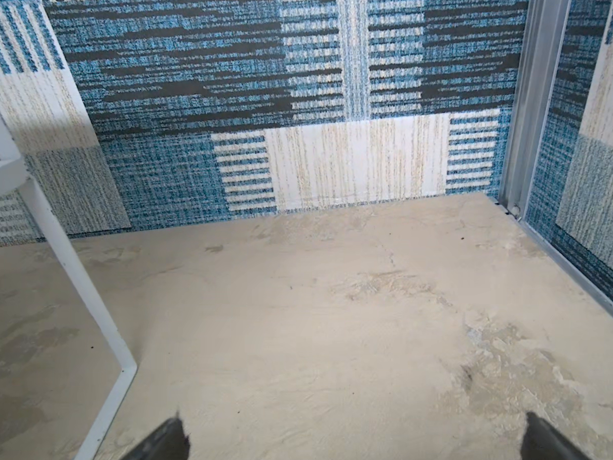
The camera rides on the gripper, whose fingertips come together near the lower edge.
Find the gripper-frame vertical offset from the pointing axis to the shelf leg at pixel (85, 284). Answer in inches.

It's 1.4 in down.

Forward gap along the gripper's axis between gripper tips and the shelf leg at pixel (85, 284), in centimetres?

It's 13.2 cm.

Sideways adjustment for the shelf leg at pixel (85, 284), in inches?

7.0 in to the left or so.

